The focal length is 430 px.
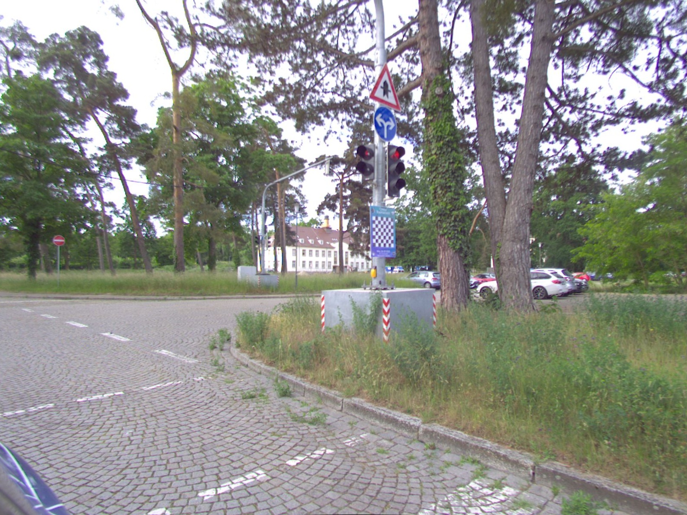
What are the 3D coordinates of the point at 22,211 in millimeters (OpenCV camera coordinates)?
(-22122, -3102, 30499)

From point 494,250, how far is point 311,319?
184 inches

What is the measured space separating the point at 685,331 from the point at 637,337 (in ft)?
2.48

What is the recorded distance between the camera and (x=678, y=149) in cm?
2335

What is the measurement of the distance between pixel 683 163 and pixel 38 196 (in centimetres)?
3772

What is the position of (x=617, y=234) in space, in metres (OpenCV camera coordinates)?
(15.83, -1.29, 24.16)

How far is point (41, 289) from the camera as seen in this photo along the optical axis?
89.6 ft

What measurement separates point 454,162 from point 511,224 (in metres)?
1.89

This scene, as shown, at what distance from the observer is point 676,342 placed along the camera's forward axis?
6.36m

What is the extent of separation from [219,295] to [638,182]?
24.0 m

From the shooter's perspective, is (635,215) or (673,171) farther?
(635,215)

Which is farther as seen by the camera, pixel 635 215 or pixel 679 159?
pixel 635 215

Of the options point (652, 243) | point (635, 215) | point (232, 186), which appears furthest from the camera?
point (232, 186)

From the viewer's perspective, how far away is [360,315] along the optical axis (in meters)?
6.28

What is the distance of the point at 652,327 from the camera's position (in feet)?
21.7

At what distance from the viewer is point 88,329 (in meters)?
11.1

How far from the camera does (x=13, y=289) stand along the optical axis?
28.2m

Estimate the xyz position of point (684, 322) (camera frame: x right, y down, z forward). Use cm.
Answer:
(514, 96, 627)

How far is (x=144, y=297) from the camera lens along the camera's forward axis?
79.3ft

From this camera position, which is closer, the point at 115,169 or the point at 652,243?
the point at 652,243

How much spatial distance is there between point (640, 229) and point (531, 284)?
21.2 meters

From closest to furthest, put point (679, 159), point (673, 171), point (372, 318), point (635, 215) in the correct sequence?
point (372, 318) → point (679, 159) → point (673, 171) → point (635, 215)

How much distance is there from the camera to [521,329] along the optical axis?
239 inches
